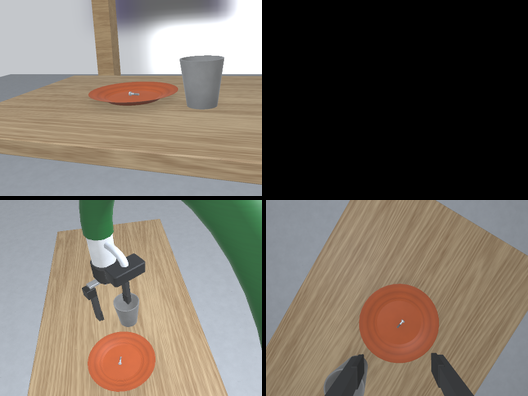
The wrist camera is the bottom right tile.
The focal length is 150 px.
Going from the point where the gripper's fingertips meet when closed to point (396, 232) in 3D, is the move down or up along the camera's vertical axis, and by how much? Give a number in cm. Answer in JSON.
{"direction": "up", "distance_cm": 23.7}

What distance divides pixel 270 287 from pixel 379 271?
1.245 m

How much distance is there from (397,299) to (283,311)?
1213 millimetres

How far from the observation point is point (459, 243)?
38.2 centimetres

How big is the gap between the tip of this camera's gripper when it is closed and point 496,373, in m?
1.415

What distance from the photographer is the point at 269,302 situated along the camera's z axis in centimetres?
117.8

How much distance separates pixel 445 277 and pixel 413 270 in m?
0.086

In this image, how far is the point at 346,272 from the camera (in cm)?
38.7

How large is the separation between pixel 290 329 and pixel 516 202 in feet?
5.384

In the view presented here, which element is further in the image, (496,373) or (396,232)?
(496,373)

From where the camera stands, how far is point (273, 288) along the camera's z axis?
117.5 centimetres

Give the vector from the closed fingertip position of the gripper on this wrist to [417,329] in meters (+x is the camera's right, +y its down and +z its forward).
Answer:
(0.054, 0.017, 0.236)

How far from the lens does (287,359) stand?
395mm

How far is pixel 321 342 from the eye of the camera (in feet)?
1.289

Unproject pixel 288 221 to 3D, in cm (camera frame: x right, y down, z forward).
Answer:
(-85.4, -60.0, 115.7)

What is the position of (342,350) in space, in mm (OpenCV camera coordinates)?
(-147, 140, 393)

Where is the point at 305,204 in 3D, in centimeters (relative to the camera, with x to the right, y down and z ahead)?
(-71.4, -73.0, 115.2)

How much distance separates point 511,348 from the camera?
1.178 m

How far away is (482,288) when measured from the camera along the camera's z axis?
38.6 centimetres

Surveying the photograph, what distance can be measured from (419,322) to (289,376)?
0.378 m

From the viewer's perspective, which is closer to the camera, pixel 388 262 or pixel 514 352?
pixel 388 262

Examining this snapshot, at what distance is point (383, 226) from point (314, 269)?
8.33 inches

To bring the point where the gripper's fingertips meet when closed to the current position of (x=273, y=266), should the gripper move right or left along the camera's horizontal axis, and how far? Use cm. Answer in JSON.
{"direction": "left", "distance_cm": 98.1}

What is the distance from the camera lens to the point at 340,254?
0.385m
